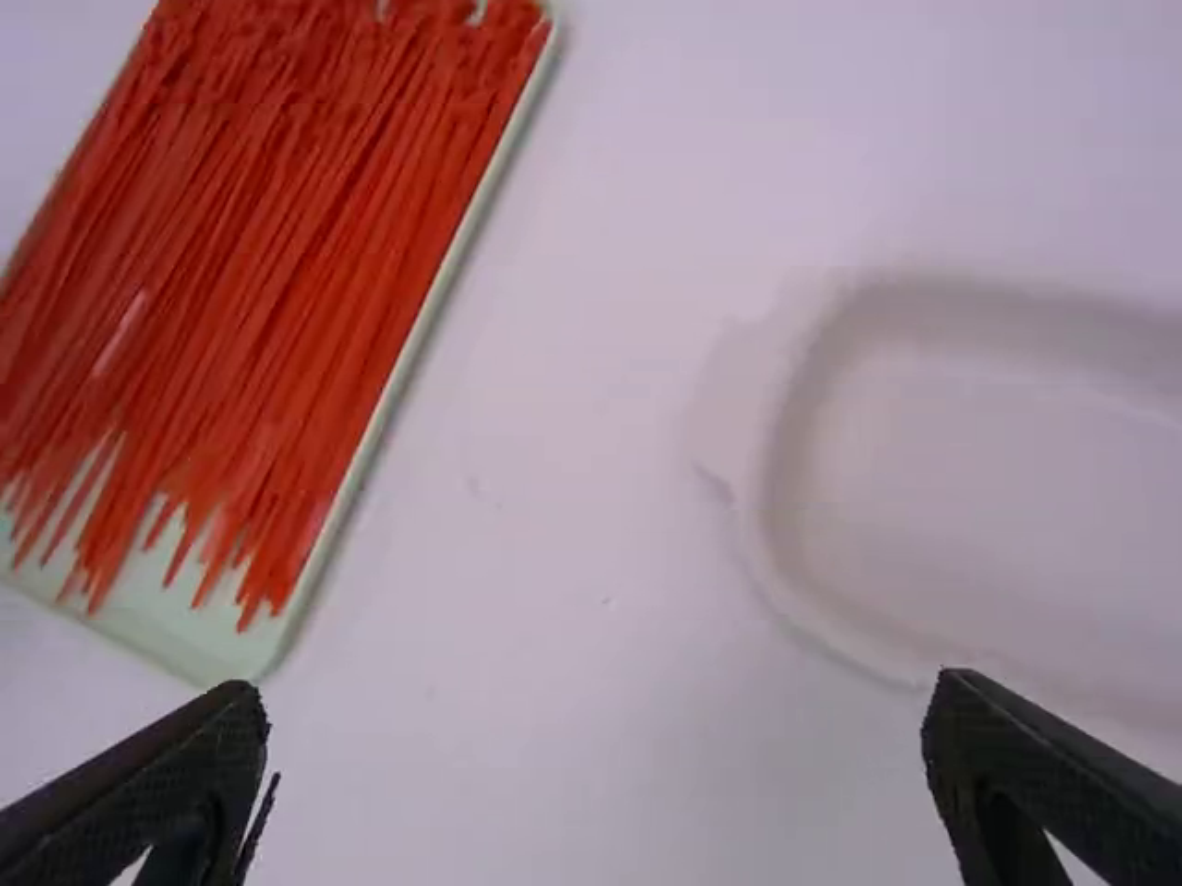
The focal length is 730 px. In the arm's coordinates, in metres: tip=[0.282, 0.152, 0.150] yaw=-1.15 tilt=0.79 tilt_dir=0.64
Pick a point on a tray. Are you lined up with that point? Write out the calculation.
Tray: pixel (187, 637)
Where the gripper would land if it went straight down: (712, 697)
Error right in the image ~ -0.232 m
Error up in the image ~ 0.026 m
Image right, in the arm's axes = (cos(yaw), sin(yaw)) = (cos(-1.15), sin(-1.15)) = (0.408, -0.913)
Image up, in the arm's axes = (-sin(yaw), cos(yaw)) = (0.913, 0.408)
Move = error right * image right + error up * image up = -0.232 * (0.408, -0.913) + 0.026 * (0.913, 0.408) = (-0.071, 0.222) m
Goal = tip + move = (0.282, 0.152) + (-0.071, 0.222) = (0.211, 0.374) m
Distance to move = sqrt((-0.071)**2 + 0.222**2) = 0.233 m
Lined up (within 0.02 m)? 0.233 >= 0.02, so no
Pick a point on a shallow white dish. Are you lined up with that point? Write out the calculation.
Shallow white dish: pixel (998, 499)
Where the gripper would land if it went straight down: (712, 697)
Error right in the image ~ 0.108 m
Error up in the image ~ 0.068 m
Image right, in the arm's axes = (cos(yaw), sin(yaw)) = (cos(-1.15), sin(-1.15)) = (0.408, -0.913)
Image up, in the arm's axes = (-sin(yaw), cos(yaw)) = (0.913, 0.408)
Move = error right * image right + error up * image up = 0.108 * (0.408, -0.913) + 0.068 * (0.913, 0.408) = (0.106, -0.071) m
Goal = tip + move = (0.282, 0.152) + (0.106, -0.071) = (0.388, 0.081) m
Distance to move = sqrt(0.106**2 + (-0.071)**2) = 0.128 m
Lined up (within 0.02 m)? 0.128 >= 0.02, so no
